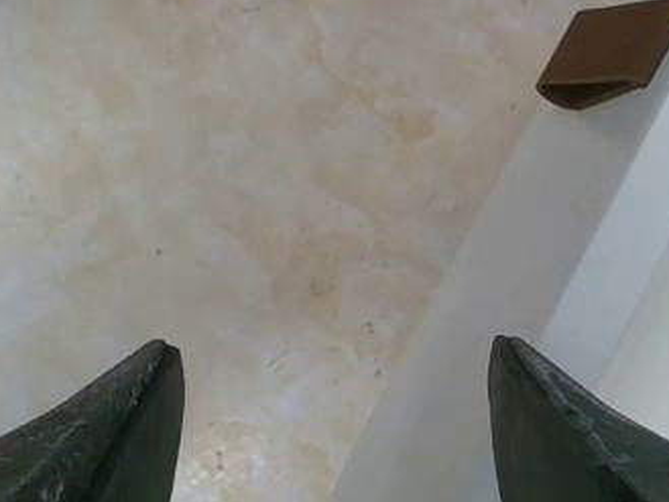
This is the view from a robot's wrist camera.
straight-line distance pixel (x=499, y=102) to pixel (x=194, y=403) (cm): 18
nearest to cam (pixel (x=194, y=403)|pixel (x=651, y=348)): pixel (x=651, y=348)
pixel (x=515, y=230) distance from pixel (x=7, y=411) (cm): 24
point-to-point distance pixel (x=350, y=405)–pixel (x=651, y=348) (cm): 17
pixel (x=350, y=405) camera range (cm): 38
